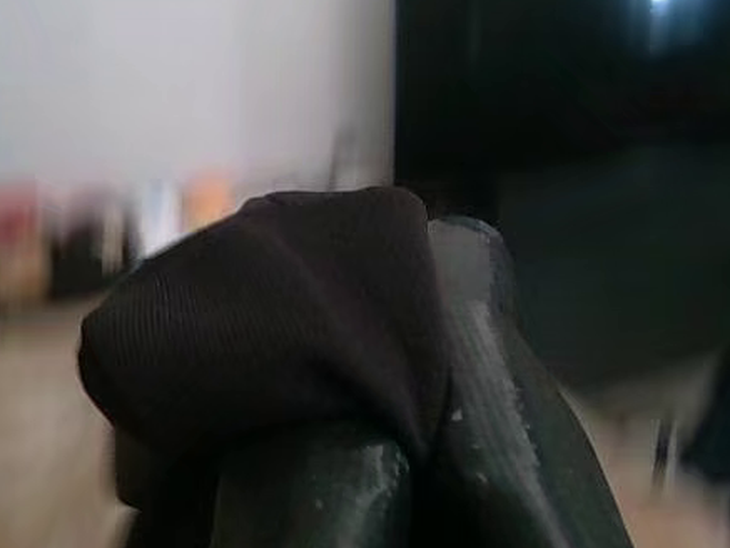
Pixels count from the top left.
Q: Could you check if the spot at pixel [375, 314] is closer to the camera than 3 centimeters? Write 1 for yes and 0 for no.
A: 0
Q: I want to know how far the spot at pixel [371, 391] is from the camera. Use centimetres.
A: 6.0 centimeters.
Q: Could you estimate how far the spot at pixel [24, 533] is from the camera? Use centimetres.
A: 45.8 centimeters.
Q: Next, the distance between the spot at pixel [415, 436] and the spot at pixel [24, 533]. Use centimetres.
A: 48.9 centimeters.
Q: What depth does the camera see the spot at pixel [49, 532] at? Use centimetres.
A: 45.8 centimeters.
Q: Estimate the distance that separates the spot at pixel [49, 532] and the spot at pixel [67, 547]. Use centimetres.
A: 2.6 centimeters.
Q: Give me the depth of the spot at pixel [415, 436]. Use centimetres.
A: 6.2 centimeters.
